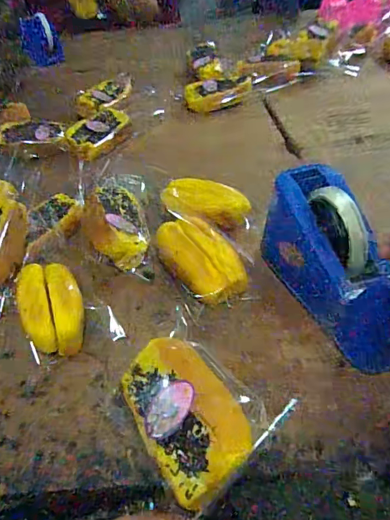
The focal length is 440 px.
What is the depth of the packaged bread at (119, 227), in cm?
54.0
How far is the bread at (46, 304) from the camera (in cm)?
46.8
